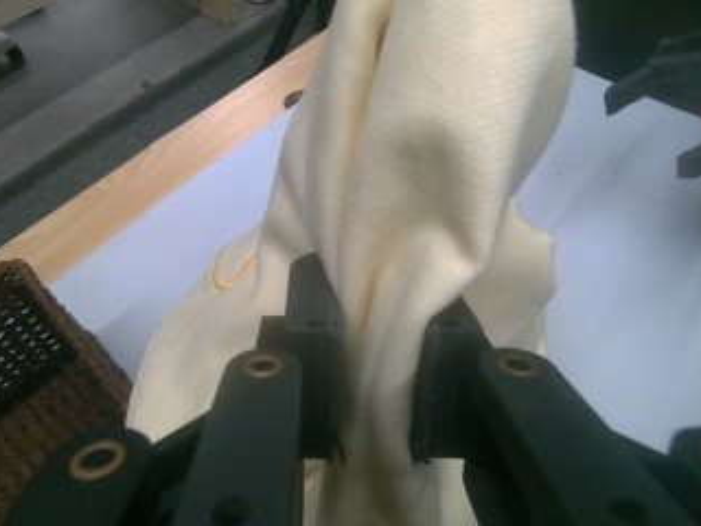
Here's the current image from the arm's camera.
Guess how far the cloth @ (x=417, y=198) is from the lens. (in mm) A rough figure will do. Leave out the unit.
Answer: 79
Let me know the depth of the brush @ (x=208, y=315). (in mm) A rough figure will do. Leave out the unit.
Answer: No brush visible
